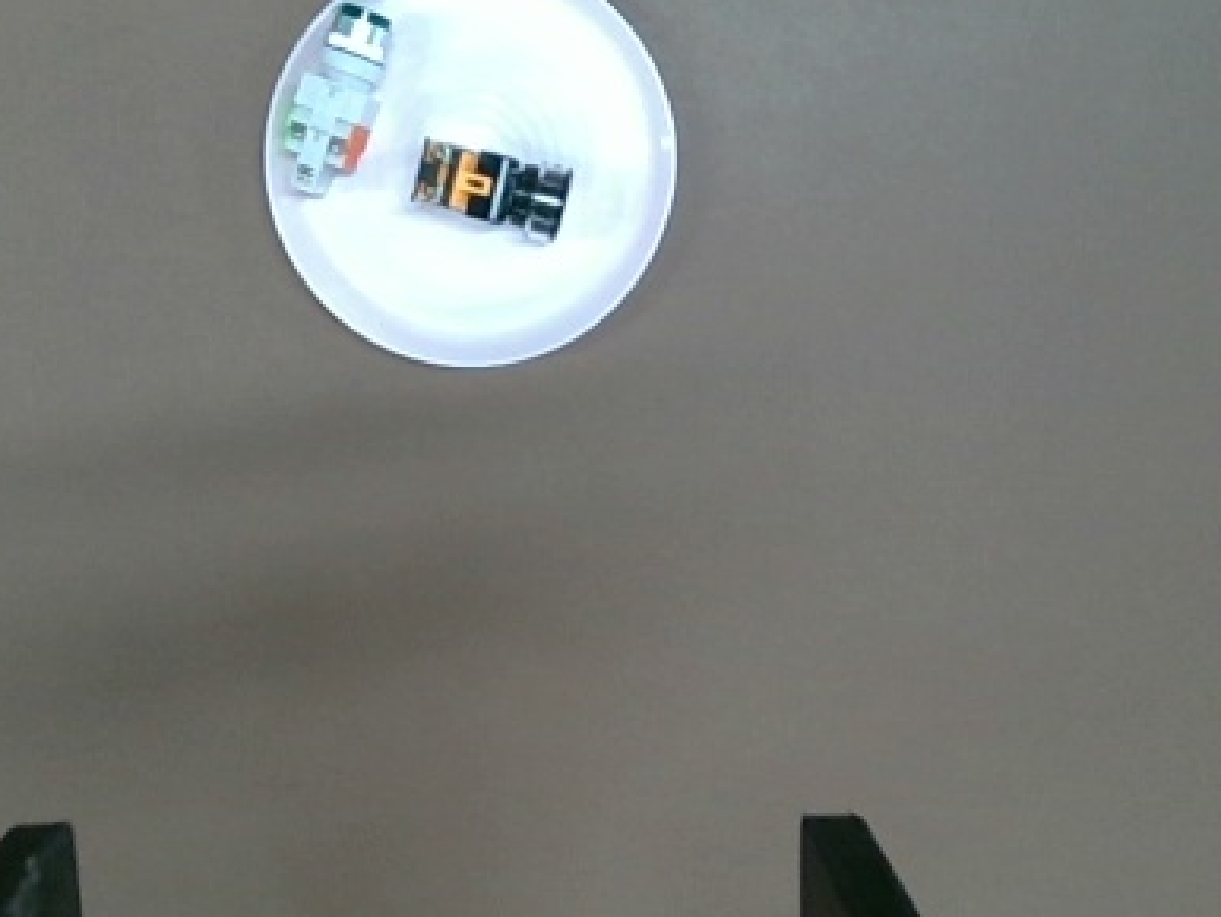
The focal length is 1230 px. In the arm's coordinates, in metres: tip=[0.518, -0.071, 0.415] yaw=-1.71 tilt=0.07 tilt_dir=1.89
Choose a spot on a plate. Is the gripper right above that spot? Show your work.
Plate: pixel (517, 61)
Where the gripper would land: (546, 392)
Error right in the image ≈ -0.012 m
Error up in the image ≈ 0.151 m
Image right, in the arm's axes = (cos(yaw), sin(yaw)) = (cos(-1.71), sin(-1.71)) = (-0.139, -0.990)
Image up, in the arm's axes = (-sin(yaw), cos(yaw)) = (0.990, -0.139)
Move = error right × image right + error up × image up = -0.012 × (-0.139, -0.990) + 0.151 × (0.990, -0.139) = (0.151, -0.009) m
Target = tip + move = (0.518, -0.071) + (0.151, -0.009) = (0.669, -0.080) m
Distance to move = √(0.151² + (-0.009)²) = 0.151 m
Lined up (within 0.02 m)? 0.151 ≥ 0.02, so no
